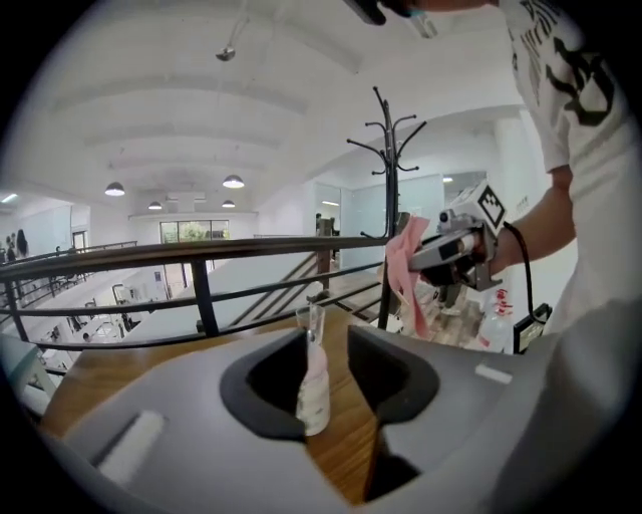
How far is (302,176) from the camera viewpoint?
2872 mm

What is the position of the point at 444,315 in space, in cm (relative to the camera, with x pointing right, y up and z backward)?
(175.3, -88.6, -175.7)

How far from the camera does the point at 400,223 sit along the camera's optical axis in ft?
4.858

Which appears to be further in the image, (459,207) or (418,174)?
(418,174)

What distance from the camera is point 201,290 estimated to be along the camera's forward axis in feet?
1.695

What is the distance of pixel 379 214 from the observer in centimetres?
369.9

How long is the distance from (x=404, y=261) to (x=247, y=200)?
7.591 metres

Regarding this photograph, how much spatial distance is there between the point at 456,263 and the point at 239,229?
7.623 metres

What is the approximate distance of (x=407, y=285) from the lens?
17.7 cm

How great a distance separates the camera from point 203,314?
0.519 metres

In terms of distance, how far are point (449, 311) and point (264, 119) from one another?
5187 mm

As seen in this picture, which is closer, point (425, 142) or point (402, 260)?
point (402, 260)

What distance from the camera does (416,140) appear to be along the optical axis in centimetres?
220.6

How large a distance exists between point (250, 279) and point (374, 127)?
263.1cm

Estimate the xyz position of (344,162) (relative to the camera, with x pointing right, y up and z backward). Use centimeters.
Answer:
(33.1, 148.0, -218.1)

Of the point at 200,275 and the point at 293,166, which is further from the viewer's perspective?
the point at 293,166

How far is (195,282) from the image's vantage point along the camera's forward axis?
1.634ft
